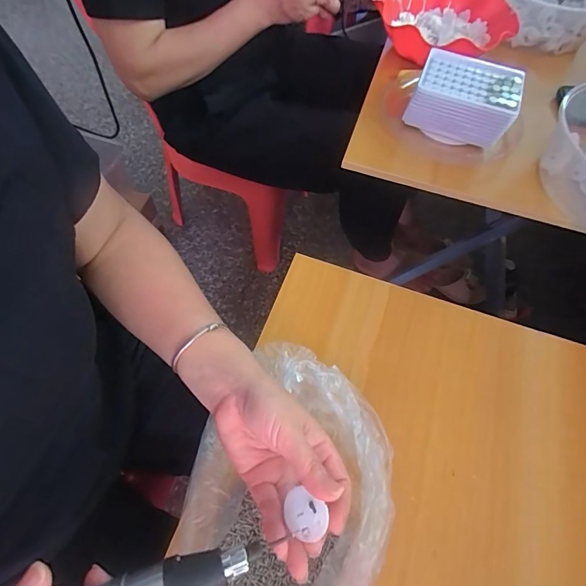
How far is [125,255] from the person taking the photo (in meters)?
0.340

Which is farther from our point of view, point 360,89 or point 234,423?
point 360,89

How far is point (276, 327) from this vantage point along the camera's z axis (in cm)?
43.3

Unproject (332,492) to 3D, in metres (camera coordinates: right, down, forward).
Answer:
(0.025, 0.126, 0.241)

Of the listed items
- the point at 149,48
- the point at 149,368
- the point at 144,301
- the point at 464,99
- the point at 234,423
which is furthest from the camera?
the point at 149,48

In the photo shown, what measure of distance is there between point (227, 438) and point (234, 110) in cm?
61.0

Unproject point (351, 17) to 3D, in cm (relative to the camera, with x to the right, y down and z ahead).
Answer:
(20.3, -95.2, 131.7)

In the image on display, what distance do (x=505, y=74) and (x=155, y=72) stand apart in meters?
0.550

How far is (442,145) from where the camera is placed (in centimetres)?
55.2

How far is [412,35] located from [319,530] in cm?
68.9

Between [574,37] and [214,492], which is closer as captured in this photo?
[214,492]

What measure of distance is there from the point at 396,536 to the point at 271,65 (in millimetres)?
821

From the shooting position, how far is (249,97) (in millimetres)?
720

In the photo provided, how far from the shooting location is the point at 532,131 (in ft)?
2.080

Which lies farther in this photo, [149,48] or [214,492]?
[149,48]

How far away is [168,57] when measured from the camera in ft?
2.139

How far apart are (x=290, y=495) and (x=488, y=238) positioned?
26.45 inches

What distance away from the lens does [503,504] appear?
0.349 m

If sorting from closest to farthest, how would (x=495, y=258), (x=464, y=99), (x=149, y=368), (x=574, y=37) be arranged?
(x=149, y=368) → (x=464, y=99) → (x=574, y=37) → (x=495, y=258)

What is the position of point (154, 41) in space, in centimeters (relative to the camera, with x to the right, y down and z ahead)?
(-23.6, -43.0, 65.0)

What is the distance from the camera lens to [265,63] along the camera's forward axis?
773 millimetres

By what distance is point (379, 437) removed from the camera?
330mm

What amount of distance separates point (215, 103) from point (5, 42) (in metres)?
0.509
